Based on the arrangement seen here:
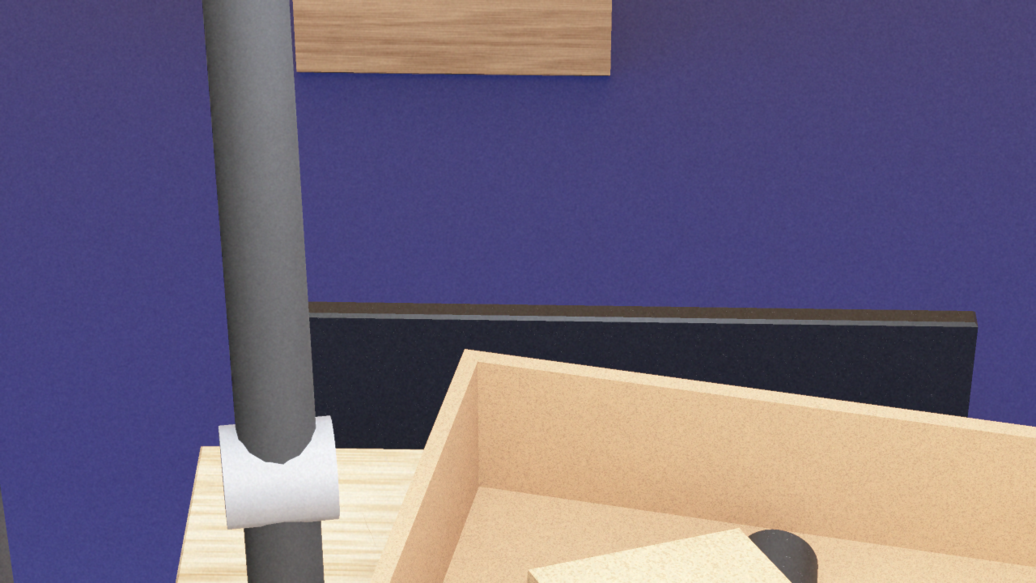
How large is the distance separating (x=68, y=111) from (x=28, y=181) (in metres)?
0.19

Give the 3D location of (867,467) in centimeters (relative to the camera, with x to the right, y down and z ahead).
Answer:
(25.0, 12.6, 203.0)

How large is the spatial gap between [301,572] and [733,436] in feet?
1.18

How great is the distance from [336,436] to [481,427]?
1374 millimetres

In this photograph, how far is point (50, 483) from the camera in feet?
11.21

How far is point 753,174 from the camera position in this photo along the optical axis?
396.6 cm

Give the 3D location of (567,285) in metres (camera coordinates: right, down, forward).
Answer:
(0.066, -0.008, 3.749)

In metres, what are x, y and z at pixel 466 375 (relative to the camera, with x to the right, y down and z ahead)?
(-0.037, 0.060, 2.042)

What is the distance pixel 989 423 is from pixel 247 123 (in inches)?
24.05

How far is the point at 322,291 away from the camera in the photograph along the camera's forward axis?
3.74m

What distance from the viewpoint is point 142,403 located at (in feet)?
11.62

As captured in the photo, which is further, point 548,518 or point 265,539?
point 548,518

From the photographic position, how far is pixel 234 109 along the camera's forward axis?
169.0 centimetres

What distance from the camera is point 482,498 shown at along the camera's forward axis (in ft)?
6.93

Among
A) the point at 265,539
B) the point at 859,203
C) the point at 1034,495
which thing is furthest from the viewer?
the point at 859,203

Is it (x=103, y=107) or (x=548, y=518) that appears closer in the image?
(x=548, y=518)

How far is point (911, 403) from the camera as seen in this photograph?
11.142 ft

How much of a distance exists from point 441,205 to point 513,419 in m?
1.84

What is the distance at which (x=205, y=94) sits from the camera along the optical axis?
4141mm

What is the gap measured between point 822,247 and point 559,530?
1795mm

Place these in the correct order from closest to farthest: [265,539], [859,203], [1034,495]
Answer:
[265,539], [1034,495], [859,203]

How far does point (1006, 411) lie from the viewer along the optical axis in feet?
11.57
